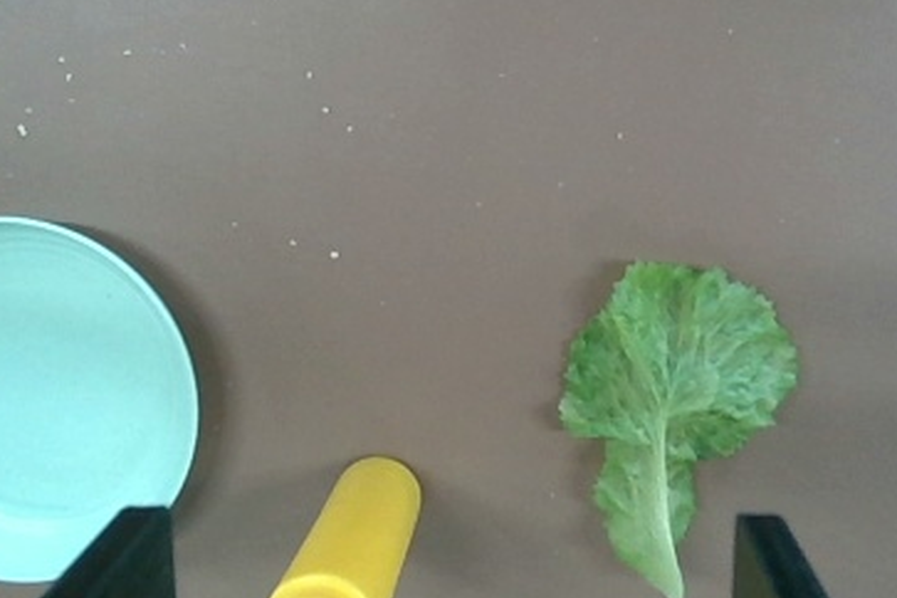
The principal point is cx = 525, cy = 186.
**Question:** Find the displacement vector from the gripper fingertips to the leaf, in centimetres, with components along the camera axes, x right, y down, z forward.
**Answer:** (9.4, 3.0, 33.0)

